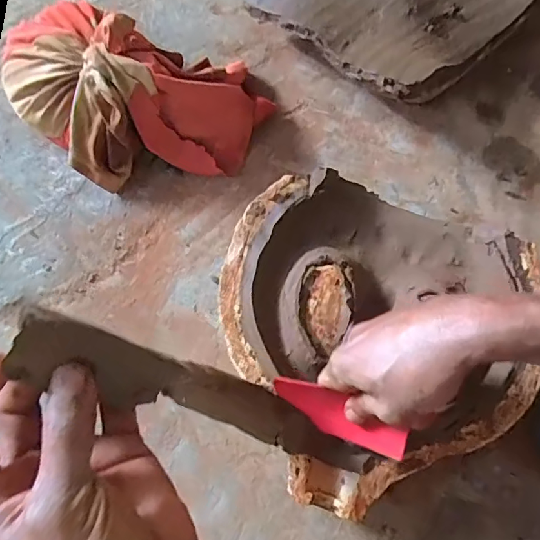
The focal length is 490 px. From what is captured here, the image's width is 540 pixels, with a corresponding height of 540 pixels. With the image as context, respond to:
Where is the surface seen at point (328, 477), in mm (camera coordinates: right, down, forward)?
(51, 180, 424)

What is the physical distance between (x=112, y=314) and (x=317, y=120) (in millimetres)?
306

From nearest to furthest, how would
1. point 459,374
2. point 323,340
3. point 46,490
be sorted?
point 46,490, point 459,374, point 323,340

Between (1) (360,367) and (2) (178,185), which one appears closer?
(1) (360,367)

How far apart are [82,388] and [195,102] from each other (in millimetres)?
352

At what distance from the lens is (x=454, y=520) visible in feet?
1.442

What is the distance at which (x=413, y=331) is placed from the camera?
31.9 cm

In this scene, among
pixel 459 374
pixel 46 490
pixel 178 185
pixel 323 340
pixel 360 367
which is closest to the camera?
pixel 46 490

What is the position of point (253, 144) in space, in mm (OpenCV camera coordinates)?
(-18, -138, 543)

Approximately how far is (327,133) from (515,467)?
380 mm

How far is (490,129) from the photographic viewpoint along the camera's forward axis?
0.547m

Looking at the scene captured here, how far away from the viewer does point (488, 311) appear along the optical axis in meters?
0.298

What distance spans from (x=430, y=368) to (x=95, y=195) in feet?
1.270

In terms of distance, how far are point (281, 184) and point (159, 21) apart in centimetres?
29.0

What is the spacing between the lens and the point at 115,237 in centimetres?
51.6

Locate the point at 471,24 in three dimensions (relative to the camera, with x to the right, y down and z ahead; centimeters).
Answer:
(21.4, -25.9, 52.4)

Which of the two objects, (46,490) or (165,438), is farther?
(165,438)

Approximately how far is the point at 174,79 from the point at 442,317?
0.340m

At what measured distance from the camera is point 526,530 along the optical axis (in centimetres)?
43.7

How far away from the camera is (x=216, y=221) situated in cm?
51.9

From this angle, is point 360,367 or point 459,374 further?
point 360,367

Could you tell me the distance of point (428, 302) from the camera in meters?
0.336

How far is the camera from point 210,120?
50.9 centimetres
